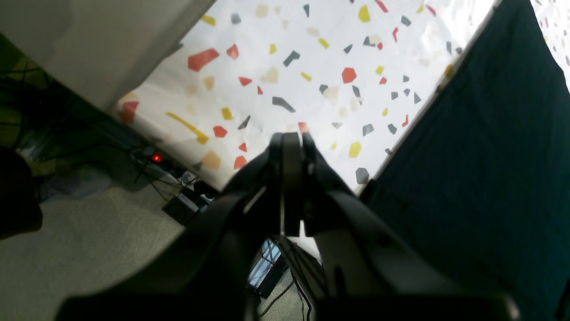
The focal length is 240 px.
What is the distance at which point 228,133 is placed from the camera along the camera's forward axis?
0.169m

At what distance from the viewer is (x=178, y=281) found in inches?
1.99

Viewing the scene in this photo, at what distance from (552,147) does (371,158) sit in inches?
9.17

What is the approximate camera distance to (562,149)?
0.890ft

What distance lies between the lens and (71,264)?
779 mm

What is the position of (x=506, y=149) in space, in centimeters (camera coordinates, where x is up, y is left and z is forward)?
(1.4, -22.9, 25.2)

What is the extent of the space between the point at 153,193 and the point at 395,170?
33.05 inches

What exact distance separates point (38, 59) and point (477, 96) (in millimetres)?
348

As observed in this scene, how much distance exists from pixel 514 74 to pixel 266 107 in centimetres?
26.4

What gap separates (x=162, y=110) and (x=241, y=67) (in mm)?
60

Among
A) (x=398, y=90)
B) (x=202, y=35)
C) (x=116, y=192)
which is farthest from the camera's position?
(x=116, y=192)

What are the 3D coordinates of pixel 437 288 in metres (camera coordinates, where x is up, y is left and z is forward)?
(-0.026, -0.032, 0.051)

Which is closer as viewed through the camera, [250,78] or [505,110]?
[250,78]

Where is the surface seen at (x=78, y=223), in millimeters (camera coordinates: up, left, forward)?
(-196, 687, 780)

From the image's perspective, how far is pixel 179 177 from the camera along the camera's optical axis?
2.644 feet

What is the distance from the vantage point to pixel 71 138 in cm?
75.1

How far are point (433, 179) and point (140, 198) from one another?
0.884m

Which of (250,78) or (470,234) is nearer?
(250,78)

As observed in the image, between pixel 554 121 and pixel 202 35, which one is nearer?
pixel 202 35

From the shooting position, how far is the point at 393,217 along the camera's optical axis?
221mm

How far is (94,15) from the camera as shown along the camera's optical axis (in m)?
0.147

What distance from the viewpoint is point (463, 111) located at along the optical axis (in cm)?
23.4

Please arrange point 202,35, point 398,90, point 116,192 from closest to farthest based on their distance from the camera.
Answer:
1. point 202,35
2. point 398,90
3. point 116,192
